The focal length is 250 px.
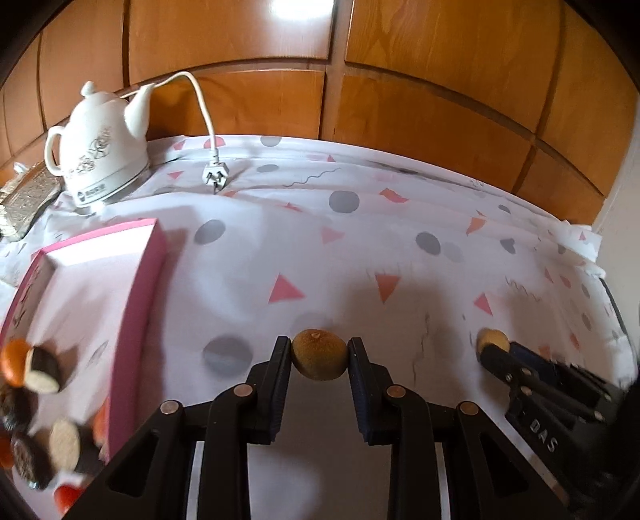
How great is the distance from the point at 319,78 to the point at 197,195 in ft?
0.820

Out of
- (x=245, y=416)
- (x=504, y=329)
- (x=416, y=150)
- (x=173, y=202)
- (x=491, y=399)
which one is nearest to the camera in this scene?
(x=245, y=416)

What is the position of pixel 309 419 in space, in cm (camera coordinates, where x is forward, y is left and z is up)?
(12.0, 0.4, -7.8)

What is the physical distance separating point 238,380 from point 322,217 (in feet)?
0.566

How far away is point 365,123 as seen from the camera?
0.323 meters

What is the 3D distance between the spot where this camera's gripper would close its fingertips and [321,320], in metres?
0.037

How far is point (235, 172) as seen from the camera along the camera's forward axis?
30.2 centimetres

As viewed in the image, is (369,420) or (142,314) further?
(142,314)

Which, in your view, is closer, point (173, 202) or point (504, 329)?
point (504, 329)

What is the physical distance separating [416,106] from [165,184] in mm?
385

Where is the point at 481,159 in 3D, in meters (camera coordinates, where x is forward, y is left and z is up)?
(0.329, -0.293, 0.213)

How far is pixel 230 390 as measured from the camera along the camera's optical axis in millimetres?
76

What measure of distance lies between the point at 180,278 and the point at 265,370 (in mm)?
120

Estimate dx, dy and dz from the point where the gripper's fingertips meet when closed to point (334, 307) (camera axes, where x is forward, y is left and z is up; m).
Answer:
(0.045, -0.012, 0.014)

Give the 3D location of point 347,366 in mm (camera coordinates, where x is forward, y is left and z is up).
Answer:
(112, -14, -42)

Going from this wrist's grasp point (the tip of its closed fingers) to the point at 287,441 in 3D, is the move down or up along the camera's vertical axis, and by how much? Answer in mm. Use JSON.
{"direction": "down", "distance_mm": 51}

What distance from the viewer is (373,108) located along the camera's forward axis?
0.990ft

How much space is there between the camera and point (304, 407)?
0.124 meters

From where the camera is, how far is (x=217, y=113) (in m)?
0.312

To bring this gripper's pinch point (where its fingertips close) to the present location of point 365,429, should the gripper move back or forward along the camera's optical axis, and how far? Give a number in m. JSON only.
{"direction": "back", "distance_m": 0.061}

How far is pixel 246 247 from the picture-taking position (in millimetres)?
194

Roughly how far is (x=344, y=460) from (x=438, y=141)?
0.432 meters

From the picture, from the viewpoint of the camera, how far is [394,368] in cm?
14.8

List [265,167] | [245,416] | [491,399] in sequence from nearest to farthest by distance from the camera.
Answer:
[245,416] < [491,399] < [265,167]

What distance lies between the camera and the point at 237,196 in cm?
23.7

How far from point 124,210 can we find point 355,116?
0.349 meters

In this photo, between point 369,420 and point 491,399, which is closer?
point 369,420
